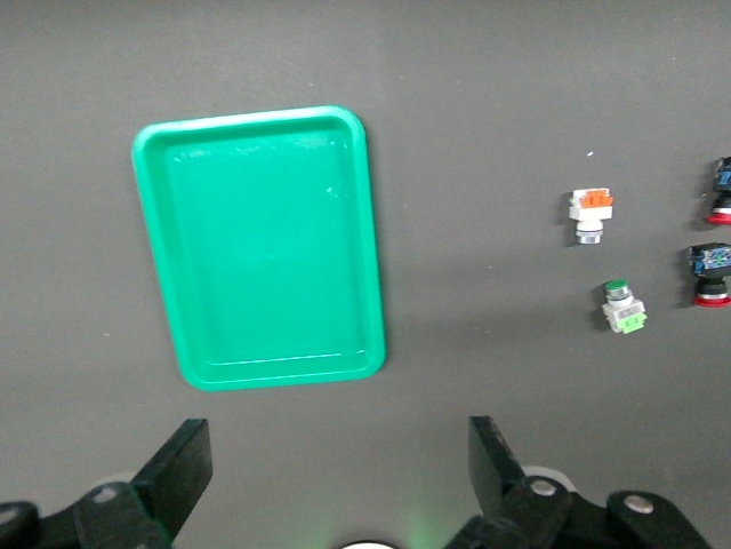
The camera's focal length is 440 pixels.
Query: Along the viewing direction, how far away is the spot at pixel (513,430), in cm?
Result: 62.3 cm
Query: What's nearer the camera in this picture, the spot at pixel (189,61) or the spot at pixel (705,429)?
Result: The spot at pixel (189,61)
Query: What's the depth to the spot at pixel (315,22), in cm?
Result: 48.6 cm
